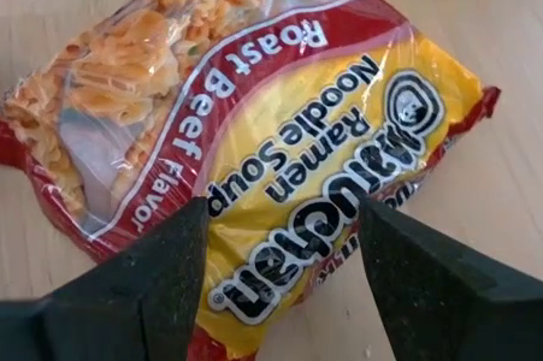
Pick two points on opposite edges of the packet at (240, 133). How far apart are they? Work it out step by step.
Actual span ≈ 9.6 cm
Opposite edges: (114, 14), (356, 243)
Span in pixels = √((356 - 114)² + (243 - 14)²) = 333 px
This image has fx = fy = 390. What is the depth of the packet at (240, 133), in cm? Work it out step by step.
Distance = focal length × actual span / span in pixels = 390 × 9.6 / 333 = 11.2 cm
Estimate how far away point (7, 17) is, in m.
0.127
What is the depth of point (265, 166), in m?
0.098
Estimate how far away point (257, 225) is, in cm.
9.5
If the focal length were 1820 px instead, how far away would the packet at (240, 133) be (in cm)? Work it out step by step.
Distance = focal length × actual span / span in pixels = 1820 × 9.6 / 333 = 52.5 cm
